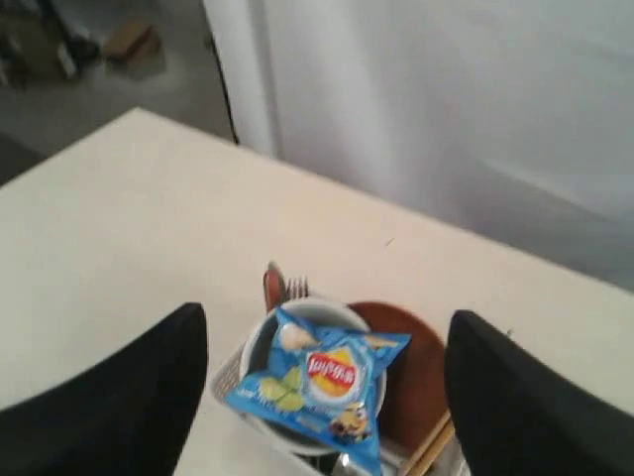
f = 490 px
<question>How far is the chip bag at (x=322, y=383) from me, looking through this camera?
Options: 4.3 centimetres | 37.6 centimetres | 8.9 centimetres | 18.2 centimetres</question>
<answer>37.6 centimetres</answer>
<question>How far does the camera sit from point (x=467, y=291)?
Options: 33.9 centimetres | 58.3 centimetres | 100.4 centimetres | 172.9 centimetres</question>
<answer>58.3 centimetres</answer>
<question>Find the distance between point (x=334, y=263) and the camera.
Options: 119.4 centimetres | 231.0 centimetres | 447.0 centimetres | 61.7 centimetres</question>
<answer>61.7 centimetres</answer>
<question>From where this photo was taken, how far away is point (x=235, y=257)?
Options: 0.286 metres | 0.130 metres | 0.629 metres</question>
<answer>0.629 metres</answer>
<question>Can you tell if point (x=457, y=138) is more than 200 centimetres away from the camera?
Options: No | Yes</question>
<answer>No</answer>
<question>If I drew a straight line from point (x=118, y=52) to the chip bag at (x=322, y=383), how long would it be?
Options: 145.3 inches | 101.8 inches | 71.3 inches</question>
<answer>101.8 inches</answer>
